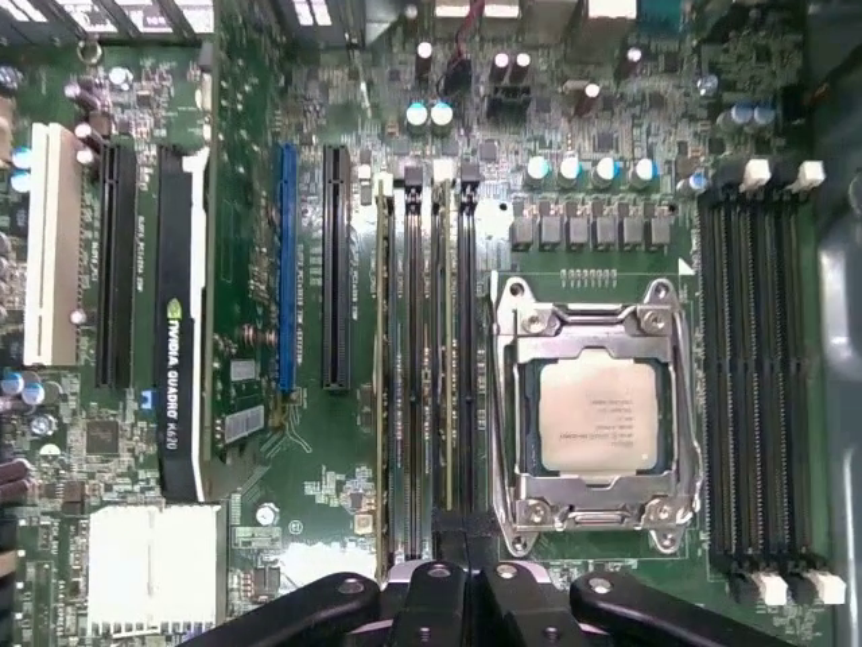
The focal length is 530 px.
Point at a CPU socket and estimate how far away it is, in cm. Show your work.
Position in the image: (600, 406)
Edge pixels: (490, 415), (692, 415)
Size in the image = 692 - 490 = 202 px
Actual size: about 7.5 cm
Depth = focal length * actual size / size in the image = 530 * 7.5 / 202 = 19.7 cm
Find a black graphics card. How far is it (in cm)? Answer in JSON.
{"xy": [179, 310], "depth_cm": 13.0}
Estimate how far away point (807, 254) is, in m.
0.204
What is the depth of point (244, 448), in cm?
16.2
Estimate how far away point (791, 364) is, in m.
0.200
